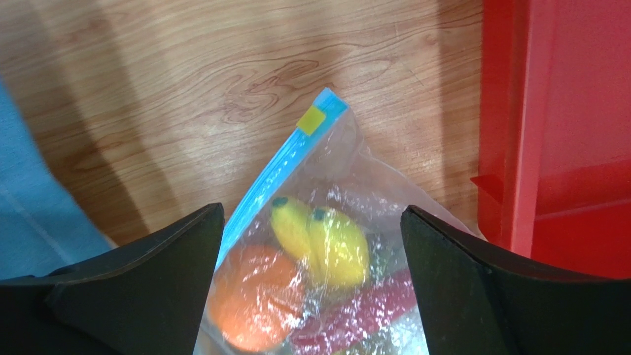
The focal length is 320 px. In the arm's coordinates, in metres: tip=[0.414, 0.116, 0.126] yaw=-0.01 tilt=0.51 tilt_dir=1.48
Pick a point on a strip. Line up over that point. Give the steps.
Strip: at (285, 166)
Going straight down, the gripper lands at: (305, 147)
Gap right in the image ≈ -0.013 m
Gap up in the image ≈ 0.012 m (as if seen from straight overhead; perspective puts the point's pixel below the landing spot)
Image right, in the arm's axes = (cos(yaw), sin(yaw)) = (cos(-0.01), sin(-0.01)) = (1.000, -0.010)
Image up, in the arm's axes = (-sin(yaw), cos(yaw)) = (0.010, 1.000)
Move = gap right * image right + gap up * image up = -0.013 * (1.000, -0.010) + 0.012 * (0.010, 1.000) = (-0.013, 0.012) m
Target = tip + move = (0.414, 0.116) + (-0.013, 0.012) = (0.401, 0.128) m
Distance to move = sqrt((-0.013)^2 + 0.012^2) = 0.018 m
Lined up already (within 0.02 m)? 0.018 < 0.02, so yes
